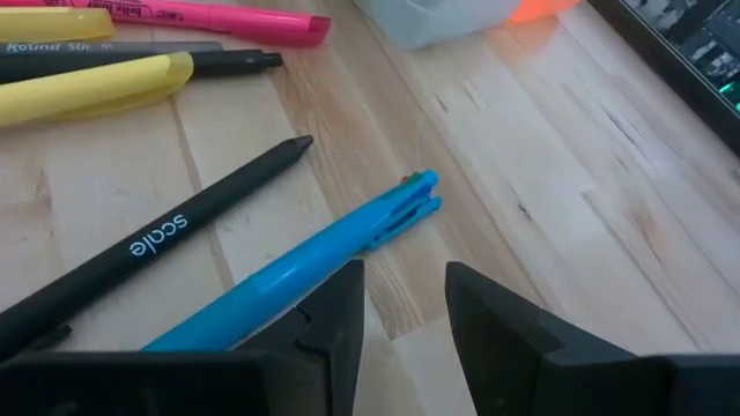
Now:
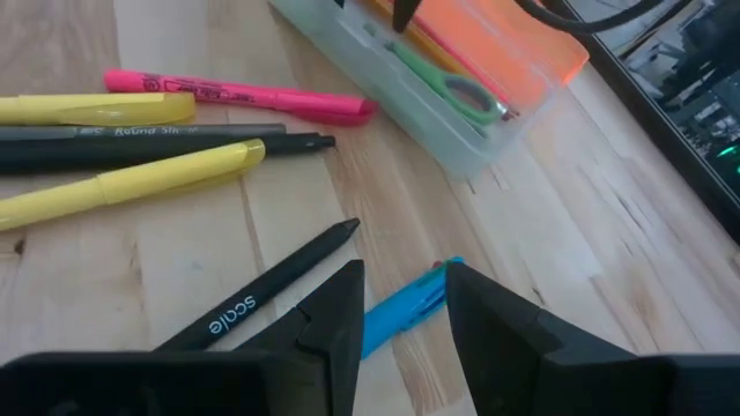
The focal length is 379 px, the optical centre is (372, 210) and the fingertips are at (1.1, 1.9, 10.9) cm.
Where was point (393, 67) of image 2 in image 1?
out of view
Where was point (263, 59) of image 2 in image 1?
out of view
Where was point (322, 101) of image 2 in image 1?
[264, 17]
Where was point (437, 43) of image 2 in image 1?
out of view
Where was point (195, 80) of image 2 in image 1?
out of view
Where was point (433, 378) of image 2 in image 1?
[407, 298]
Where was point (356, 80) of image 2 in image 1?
out of view
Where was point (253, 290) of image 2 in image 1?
[187, 211]
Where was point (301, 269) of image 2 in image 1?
[246, 188]
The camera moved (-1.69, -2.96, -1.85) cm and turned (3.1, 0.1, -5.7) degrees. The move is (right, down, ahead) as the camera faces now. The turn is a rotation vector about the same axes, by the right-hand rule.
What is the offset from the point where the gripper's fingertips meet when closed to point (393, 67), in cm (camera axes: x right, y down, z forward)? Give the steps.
Same point in image 1: out of view, so can't triangulate
Depth by eye ≈ 20.9 cm
Right of the camera = (x - centre x) · depth / focal length = (393 - 372) · 20.9 / 379 = 1.2 cm
Down from the camera = (y - centre y) · depth / focal length = (67 - 210) · 20.9 / 379 = -7.9 cm
Offset = (right, down, depth) - fingertips = (1.2, -7.9, 20.9) - (1.1, 1.9, 10.9) = (0.1, -9.8, 10.0) cm
Between the fingers? no
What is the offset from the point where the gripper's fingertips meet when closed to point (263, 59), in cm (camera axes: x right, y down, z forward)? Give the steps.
Same point in image 1: out of view, so can't triangulate
Depth by eye ≈ 22.0 cm
Right of the camera = (x - centre x) · depth / focal length = (263 - 372) · 22.0 / 379 = -6.3 cm
Down from the camera = (y - centre y) · depth / focal length = (59 - 210) · 22.0 / 379 = -8.8 cm
Offset = (right, down, depth) - fingertips = (-6.3, -8.8, 22.0) - (1.1, 1.9, 10.9) = (-7.4, -10.7, 11.1) cm
Between the fingers? no
